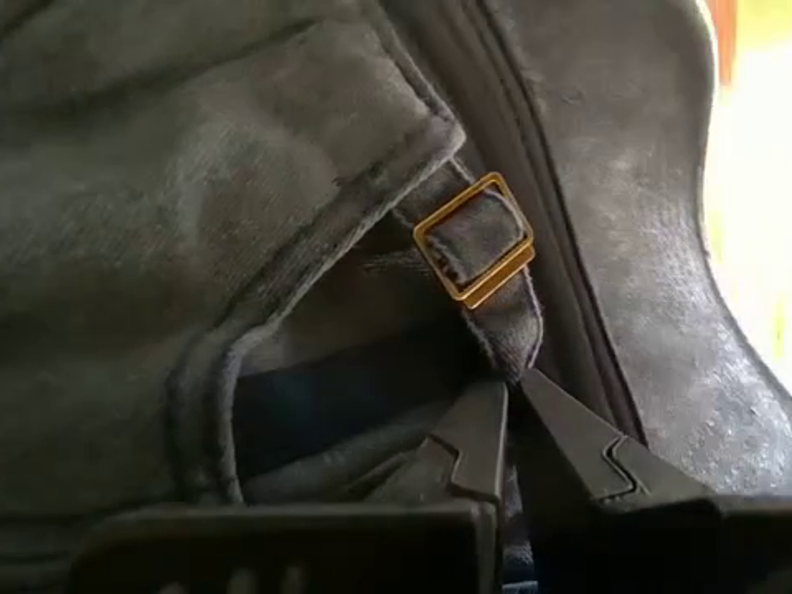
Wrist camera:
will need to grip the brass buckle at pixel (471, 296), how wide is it about 2.1 cm
